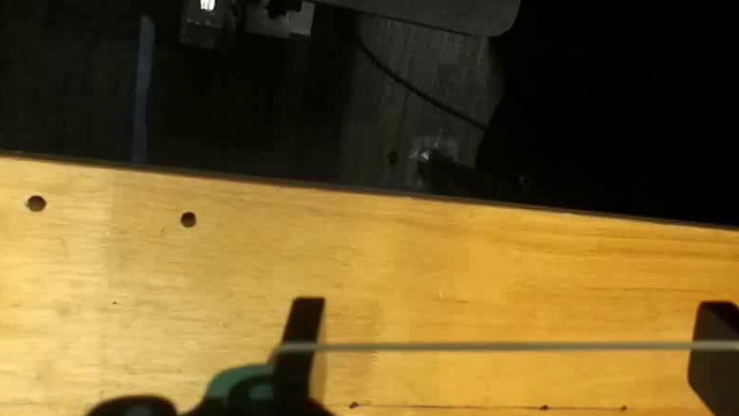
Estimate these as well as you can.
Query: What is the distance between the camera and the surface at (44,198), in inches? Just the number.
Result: 14.9
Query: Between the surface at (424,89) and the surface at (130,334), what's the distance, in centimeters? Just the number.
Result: 89.5
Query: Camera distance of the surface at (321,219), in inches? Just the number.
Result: 16.5
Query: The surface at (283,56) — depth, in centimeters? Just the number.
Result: 115.1
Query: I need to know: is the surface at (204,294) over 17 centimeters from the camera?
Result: Yes
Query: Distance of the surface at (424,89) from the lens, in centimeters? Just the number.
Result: 122.2
